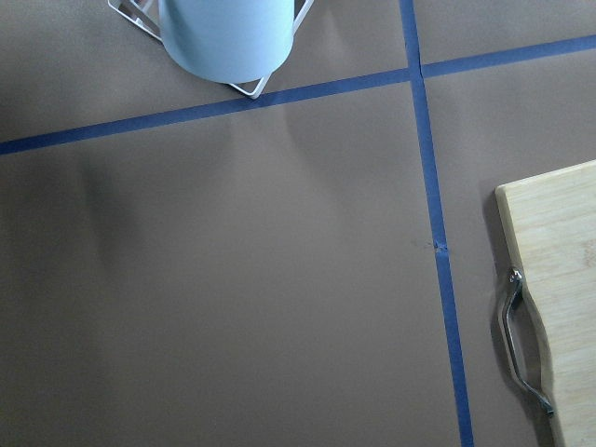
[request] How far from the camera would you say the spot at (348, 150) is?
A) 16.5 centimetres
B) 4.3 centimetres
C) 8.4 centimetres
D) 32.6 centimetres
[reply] D
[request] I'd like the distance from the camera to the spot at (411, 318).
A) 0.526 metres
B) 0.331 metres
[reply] B
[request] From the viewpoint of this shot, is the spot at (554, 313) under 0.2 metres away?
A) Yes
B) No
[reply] B
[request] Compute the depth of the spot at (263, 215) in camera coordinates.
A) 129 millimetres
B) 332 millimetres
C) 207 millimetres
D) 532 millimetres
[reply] B
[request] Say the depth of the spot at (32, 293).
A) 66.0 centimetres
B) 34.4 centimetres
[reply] B
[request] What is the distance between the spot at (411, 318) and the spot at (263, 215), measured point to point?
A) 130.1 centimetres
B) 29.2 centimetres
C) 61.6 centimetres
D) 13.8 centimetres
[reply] D
